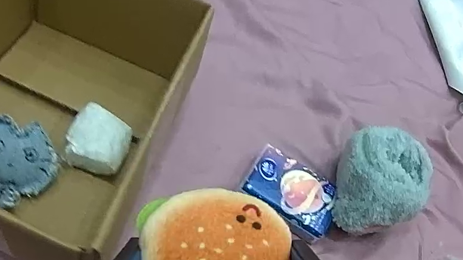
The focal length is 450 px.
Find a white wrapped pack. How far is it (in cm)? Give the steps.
Location: (98, 146)
Opposite edges: (82, 170), (112, 114)
Apparent span = sqrt((112 - 82)**2 + (170 - 114)**2) = 64 px
True span ~ 4.4 cm
Depth = focal length * true span / apparent span = 450 * 4.4 / 64 = 30.9 cm
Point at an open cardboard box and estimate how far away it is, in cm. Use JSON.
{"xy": [158, 115], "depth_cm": 23.4}
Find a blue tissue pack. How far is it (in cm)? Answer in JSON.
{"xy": [290, 191], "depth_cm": 31.9}
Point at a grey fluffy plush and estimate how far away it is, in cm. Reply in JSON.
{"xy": [381, 180], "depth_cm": 29.7}
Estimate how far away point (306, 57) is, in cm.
42.7
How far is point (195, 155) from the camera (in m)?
0.34
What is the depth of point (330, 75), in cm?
42.4
